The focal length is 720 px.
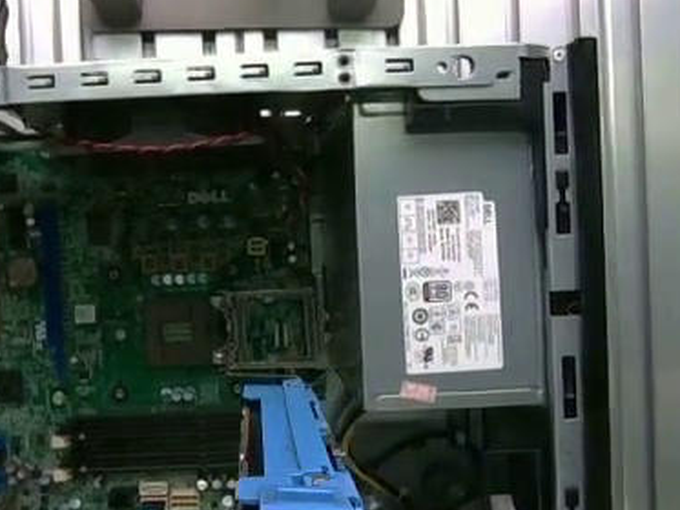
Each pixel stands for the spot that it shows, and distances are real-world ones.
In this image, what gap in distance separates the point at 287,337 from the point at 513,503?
6.90 inches

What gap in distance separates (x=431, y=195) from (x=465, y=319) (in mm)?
56

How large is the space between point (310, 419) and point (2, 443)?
0.307m

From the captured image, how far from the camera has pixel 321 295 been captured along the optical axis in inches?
17.66

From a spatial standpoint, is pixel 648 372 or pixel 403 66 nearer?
pixel 403 66

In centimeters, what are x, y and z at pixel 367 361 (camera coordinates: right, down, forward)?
(1.1, 4.6, 31.7)

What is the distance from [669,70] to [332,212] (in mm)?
263

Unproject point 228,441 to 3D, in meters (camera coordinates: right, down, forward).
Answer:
(-0.070, 0.117, 0.444)

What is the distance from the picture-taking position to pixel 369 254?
0.317 m

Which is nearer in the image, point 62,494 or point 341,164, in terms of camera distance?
point 341,164

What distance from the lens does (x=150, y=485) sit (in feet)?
1.436

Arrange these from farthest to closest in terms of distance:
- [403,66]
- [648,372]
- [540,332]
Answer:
[648,372]
[540,332]
[403,66]

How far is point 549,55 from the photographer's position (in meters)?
0.317

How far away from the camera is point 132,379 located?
17.35 inches

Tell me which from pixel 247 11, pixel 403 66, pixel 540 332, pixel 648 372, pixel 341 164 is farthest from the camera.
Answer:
pixel 648 372

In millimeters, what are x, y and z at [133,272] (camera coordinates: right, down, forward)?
(-129, 11, 441)

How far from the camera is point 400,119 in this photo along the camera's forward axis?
318 millimetres

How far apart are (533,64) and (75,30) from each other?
0.976ft

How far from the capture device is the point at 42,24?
1.491ft

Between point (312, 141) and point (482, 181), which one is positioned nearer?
point (482, 181)

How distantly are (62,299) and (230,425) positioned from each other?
0.131m

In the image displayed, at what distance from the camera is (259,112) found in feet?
1.056

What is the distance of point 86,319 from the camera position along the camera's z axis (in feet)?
1.432
